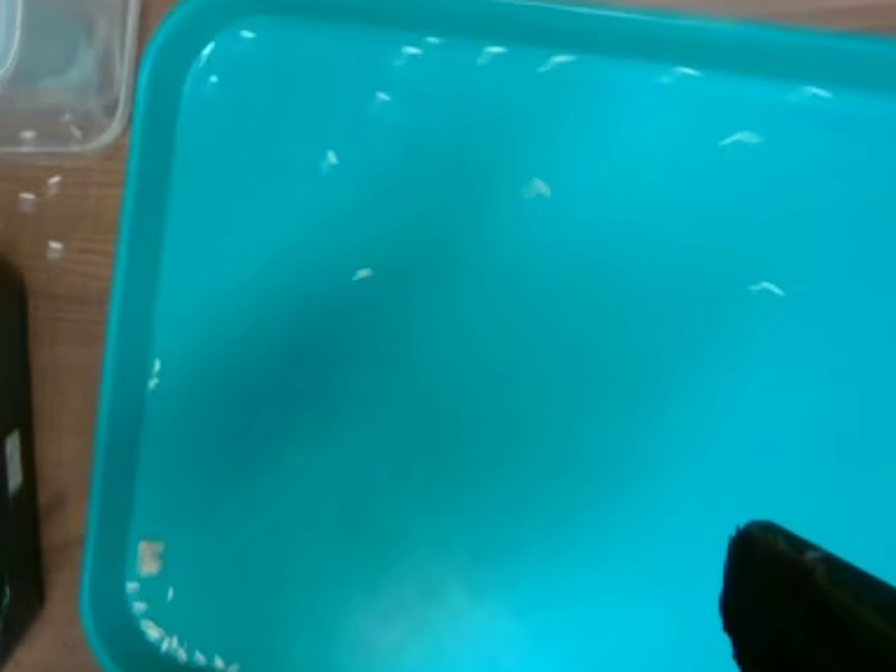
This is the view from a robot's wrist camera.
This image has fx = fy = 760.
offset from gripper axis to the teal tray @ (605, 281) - Right: 9 cm, down: 5 cm.
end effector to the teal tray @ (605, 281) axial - 19 cm.
